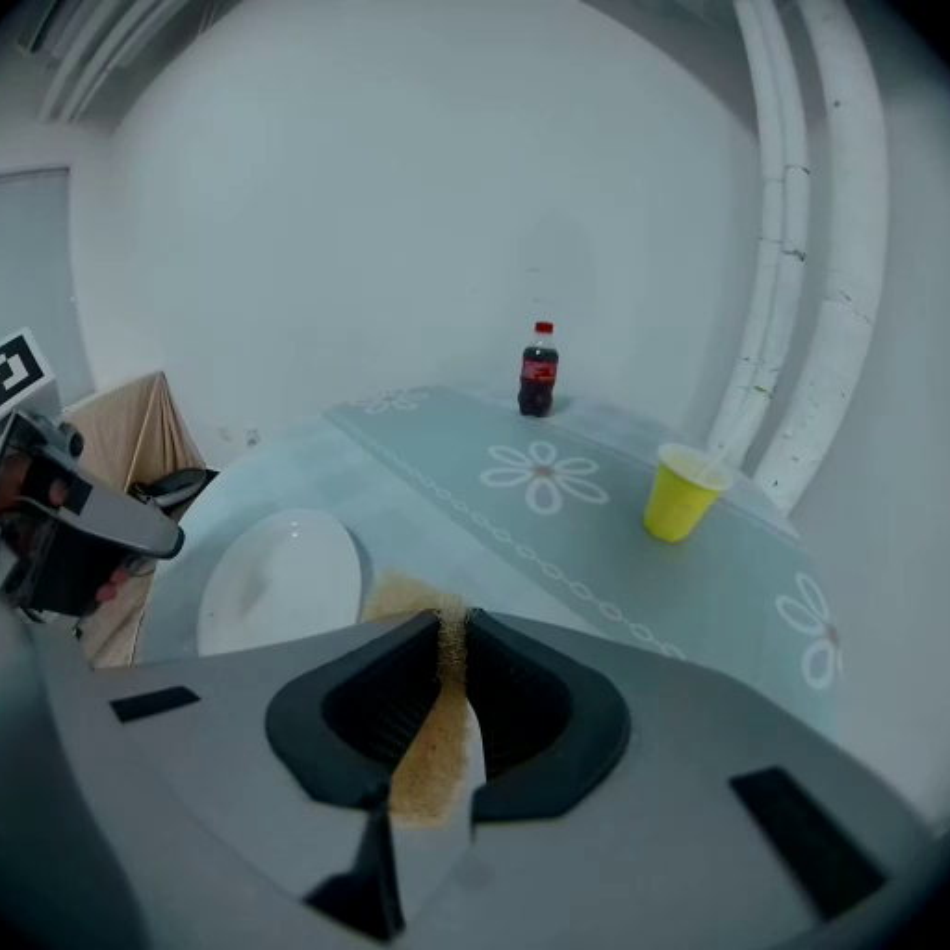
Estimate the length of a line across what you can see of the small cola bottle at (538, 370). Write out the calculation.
Physical size ≈ 15.6 cm
Endpoints: (532, 414), (545, 322)
Size in pixels = √((545 − 532)² + (414 − 322)²) = 93 px
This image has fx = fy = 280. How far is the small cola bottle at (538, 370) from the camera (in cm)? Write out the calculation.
Depth = focal length × physical size ÷ size in pixels = 280 × 15.6 ÷ 93 = 47.0 cm
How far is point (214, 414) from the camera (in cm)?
121.6
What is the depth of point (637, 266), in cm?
54.0
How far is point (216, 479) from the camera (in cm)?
31.5
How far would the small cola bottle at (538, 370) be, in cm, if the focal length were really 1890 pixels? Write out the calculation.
Depth = focal length × physical size ÷ size in pixels = 1890 × 15.6 ÷ 93 = 317.0 cm
